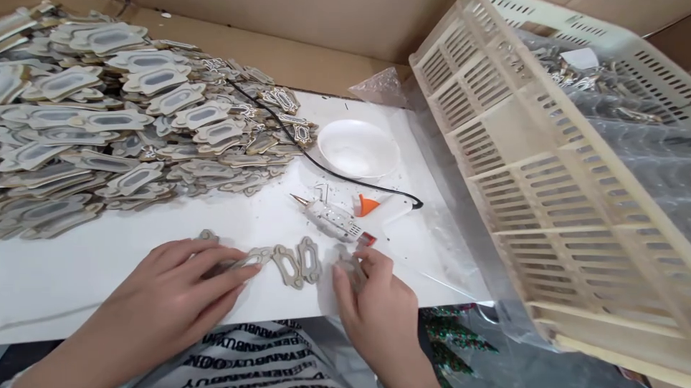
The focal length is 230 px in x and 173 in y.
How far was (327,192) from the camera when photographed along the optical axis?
0.300 m

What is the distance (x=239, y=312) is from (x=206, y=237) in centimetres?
9.8

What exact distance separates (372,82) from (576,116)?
29.2 cm

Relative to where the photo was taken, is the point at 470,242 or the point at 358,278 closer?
the point at 358,278

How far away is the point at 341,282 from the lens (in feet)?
0.747

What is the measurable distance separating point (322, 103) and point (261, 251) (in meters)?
0.313

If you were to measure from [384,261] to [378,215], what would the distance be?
85 millimetres

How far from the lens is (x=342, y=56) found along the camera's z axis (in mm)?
425

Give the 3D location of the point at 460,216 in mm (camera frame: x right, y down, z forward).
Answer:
(172, 44, 370)

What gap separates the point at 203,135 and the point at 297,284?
0.218m

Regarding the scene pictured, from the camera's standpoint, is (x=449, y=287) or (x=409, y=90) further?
(x=409, y=90)

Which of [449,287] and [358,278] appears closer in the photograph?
[358,278]

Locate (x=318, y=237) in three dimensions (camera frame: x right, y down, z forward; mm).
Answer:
(-34, 68, 274)

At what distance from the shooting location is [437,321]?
1045mm

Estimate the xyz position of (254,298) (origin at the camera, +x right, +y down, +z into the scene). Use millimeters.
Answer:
(-91, 136, 226)

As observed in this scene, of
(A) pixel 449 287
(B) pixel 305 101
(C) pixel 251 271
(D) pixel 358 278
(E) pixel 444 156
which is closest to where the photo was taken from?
(C) pixel 251 271

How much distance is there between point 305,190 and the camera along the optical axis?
0.957 ft

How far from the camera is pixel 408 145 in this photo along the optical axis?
390 millimetres

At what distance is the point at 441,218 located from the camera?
0.350 metres

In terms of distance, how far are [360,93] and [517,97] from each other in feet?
0.747

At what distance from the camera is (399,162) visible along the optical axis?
36.7cm

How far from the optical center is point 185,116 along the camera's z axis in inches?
7.33

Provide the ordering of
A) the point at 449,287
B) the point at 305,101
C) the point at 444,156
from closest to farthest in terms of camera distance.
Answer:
the point at 449,287 → the point at 305,101 → the point at 444,156
